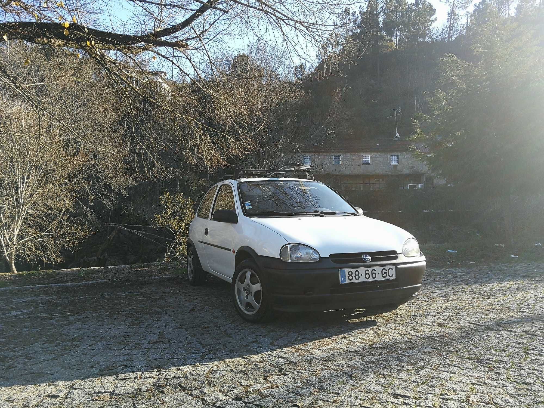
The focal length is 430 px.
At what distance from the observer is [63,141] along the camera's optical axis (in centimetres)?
1573

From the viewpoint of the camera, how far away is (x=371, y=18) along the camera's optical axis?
7.62 meters

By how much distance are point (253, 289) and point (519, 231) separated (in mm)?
22172

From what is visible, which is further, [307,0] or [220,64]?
[220,64]

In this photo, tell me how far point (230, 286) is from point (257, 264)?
8.47 feet

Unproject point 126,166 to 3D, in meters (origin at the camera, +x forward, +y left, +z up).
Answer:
(20.20, 6.85, 1.78)

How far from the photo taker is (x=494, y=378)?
3.17 meters

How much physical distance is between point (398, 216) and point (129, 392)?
115ft

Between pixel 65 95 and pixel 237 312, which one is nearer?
pixel 237 312

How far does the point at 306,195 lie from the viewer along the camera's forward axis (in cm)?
592

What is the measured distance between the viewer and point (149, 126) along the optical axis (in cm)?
1156

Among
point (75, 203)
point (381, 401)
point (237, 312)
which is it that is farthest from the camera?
point (75, 203)

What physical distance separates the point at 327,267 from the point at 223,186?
272cm

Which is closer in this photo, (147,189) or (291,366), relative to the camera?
(291,366)

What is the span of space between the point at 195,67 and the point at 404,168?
152 feet

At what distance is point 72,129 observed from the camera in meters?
8.37

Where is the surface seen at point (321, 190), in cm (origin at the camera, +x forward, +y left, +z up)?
(623, -71, 20)

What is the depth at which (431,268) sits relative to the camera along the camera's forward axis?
8.98 m

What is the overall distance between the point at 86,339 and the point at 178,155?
17391 mm

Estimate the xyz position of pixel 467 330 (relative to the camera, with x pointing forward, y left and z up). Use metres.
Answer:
(4.40, -2.00, -1.29)

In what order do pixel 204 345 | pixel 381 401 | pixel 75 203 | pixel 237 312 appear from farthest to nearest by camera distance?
pixel 75 203, pixel 237 312, pixel 204 345, pixel 381 401

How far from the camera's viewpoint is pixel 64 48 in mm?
7613

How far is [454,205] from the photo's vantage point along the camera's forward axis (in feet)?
111
